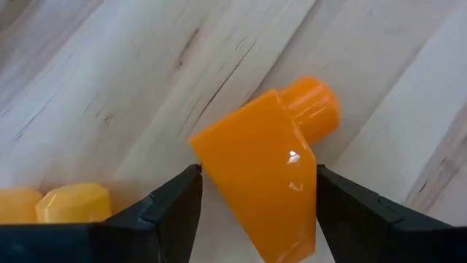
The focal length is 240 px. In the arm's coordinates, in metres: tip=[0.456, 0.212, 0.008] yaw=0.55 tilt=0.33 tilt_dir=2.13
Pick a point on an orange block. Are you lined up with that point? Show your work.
Orange block: at (266, 158)
Where the gripper would land: (257, 175)
Error right in the image ≈ 0.002 m
Error up in the image ≈ 0.011 m
Image right, in the arm's axes = (cos(yaw), sin(yaw)) = (cos(0.55), sin(0.55)) = (0.853, 0.523)
Image up, in the arm's axes = (-sin(yaw), cos(yaw)) = (-0.523, 0.853)
Move = error right × image right + error up × image up = 0.002 × (0.853, 0.523) + 0.011 × (-0.523, 0.853) = (-0.004, 0.010) m
Goal = tip + move = (0.456, 0.212) + (-0.004, 0.010) = (0.452, 0.222) m
Distance to move = √((-0.004)² + 0.010²) = 0.011 m
Lined up (within 0.02 m)? 0.011 < 0.02, so yes
